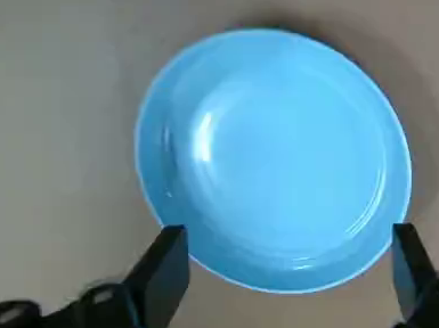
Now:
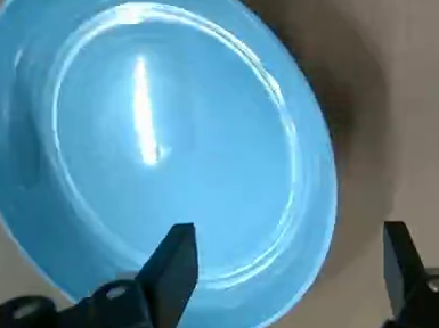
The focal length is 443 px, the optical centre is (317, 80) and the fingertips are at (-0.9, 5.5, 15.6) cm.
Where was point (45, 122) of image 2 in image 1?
[183, 143]
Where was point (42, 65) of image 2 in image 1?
[188, 104]
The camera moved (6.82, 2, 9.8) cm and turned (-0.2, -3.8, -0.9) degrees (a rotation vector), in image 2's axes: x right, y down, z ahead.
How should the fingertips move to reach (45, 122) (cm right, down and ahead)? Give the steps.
Match in image 1: (183, 143)
Lens distortion: small
With the camera's turn undone = (183, 143) rotated by (0.2, 3.8, 0.9) degrees = (214, 138)
Shift in x = 214 - 45 = 169 px
Pixels from centre = 214 - 317 = -103 px
Depth = (focal length · move right - pixels from centre · move ahead) / shift = (443 · 6.82 - (-103) · 9.8) / 169 = (3021.26 - (-1009.4)) / 169 = 4030.66 / 169 = 23.9 cm
Right of the camera ≈ -14.9 cm
Down from the camera ≈ 2.3 cm
From the fingertips = (right, down, depth) - fingertips = (-14.9, 2.3, 23.9) - (-0.9, 5.5, 15.6) = (-14.0, -3.2, 8.3) cm
Would closing now pinch that exact spot? no
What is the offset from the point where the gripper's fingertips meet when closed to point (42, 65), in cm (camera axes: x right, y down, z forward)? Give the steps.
Match in image 1: (188, 104)
Lens distortion: small
With the camera's turn undone = (188, 104) rotated by (0.2, 3.8, 0.9) degrees = (219, 100)
Shift in x = 219 - 42 = 177 px
Pixels from centre = 219 - 317 = -98 px
Depth = (focal length · move right - pixels from centre · move ahead) / shift = (443 · 6.82 - (-98) · 9.8) / 177 = (3021.26 - (-960.4)) / 177 = 3981.66 / 177 = 22.5 cm
Right of the camera = (x - centre x) · depth / focal length = (42 - 317) · 22.5 / 443 = -14.0 cm
Down from the camera = (y - centre y) · depth / focal length = (65 - 80) · 22.5 / 443 = -0.8 cm
From the fingertips = (right, down, depth) - fingertips = (-14.0, -0.8, 22.5) - (-0.9, 5.5, 15.6) = (-13.1, -6.3, 6.9) cm
Would closing now pinch that exact spot? no
